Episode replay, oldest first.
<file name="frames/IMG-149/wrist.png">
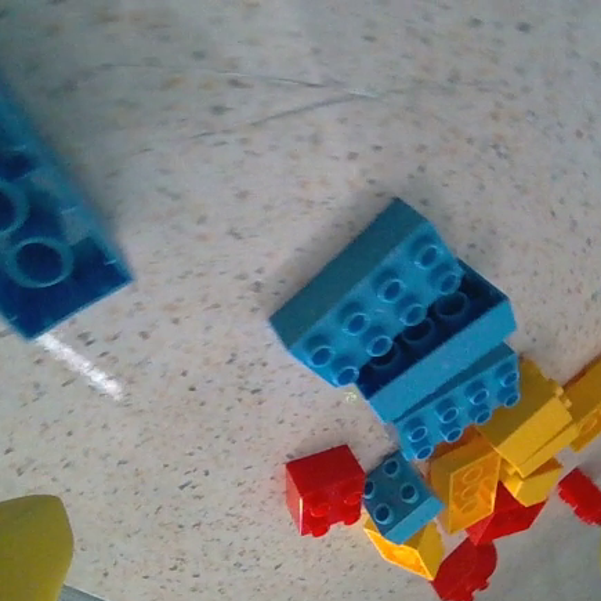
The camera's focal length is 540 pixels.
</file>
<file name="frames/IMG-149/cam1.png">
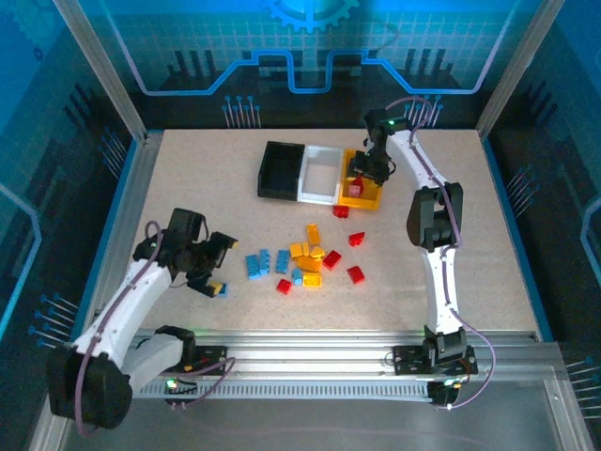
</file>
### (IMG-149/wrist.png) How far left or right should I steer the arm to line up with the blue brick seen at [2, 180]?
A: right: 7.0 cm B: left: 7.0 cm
B

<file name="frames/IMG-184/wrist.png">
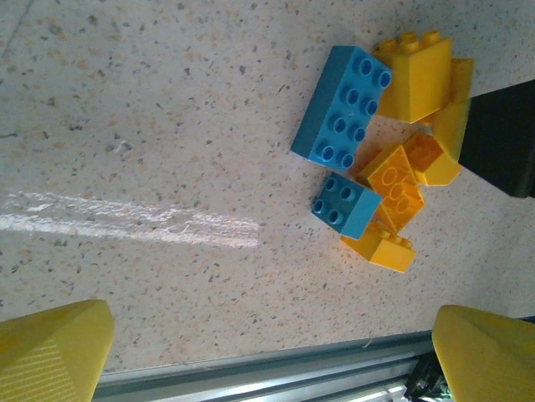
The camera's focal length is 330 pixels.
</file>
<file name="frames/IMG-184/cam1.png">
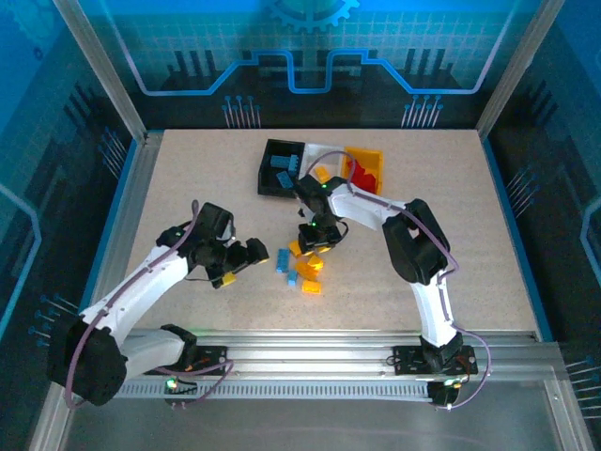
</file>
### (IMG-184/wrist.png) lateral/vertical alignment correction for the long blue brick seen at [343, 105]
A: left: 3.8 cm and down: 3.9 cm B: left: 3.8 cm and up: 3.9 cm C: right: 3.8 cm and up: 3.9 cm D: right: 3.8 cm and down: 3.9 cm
C

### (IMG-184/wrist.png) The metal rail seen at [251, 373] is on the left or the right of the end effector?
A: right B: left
B

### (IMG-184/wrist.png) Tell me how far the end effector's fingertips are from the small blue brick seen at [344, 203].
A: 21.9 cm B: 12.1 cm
B

